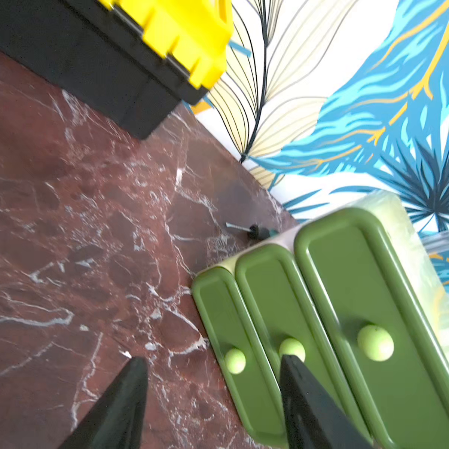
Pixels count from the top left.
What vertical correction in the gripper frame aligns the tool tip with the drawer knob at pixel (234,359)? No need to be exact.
Down 17 centimeters
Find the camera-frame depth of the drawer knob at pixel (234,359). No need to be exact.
Around 29 centimeters
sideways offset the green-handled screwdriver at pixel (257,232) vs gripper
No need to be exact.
Right 8 centimeters
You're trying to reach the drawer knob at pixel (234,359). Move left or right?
Right
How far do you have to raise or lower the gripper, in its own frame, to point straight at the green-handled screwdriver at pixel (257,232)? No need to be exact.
Down 14 centimeters
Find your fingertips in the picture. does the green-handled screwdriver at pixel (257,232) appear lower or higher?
Higher
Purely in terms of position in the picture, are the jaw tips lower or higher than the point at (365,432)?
Higher
